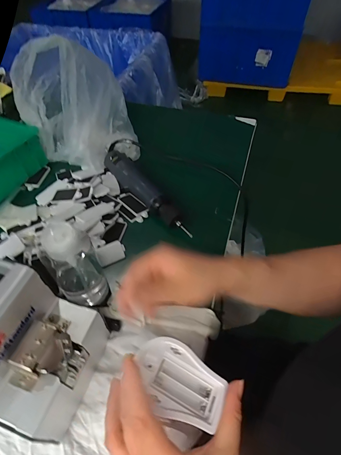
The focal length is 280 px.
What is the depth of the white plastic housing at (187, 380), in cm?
25.3
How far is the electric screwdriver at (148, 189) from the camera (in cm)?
51.6
